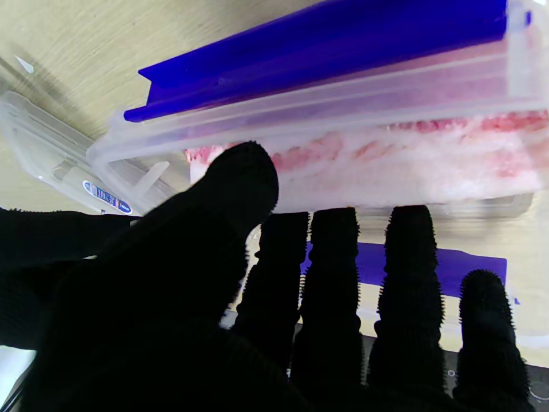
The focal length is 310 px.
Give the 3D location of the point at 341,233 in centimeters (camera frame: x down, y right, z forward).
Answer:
(1.2, 2.8, 12.8)

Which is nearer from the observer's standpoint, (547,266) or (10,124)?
(547,266)

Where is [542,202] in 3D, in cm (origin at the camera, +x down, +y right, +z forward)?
(-0.2, 14.1, 15.2)

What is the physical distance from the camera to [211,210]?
2.62 inches

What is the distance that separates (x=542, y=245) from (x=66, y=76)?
1.066 ft

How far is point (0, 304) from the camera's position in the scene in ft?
0.546

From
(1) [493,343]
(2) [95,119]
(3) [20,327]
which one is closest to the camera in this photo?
(1) [493,343]

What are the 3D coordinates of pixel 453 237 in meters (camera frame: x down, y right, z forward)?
(0.021, 0.120, 0.199)

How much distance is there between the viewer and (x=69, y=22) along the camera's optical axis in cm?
18.0

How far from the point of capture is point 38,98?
0.838 feet

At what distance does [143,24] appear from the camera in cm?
16.1

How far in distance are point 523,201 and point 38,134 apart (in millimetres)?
353

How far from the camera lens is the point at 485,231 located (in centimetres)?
18.7

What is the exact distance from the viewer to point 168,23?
0.155m

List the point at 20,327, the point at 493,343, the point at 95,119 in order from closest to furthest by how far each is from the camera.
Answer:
the point at 493,343
the point at 20,327
the point at 95,119

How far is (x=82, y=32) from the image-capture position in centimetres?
18.2

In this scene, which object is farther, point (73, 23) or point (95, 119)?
point (95, 119)

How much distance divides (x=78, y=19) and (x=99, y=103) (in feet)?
0.207

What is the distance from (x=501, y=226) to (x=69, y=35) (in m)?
0.278

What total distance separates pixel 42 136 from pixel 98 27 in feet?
0.469

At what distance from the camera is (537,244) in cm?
17.9

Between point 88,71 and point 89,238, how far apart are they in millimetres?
112
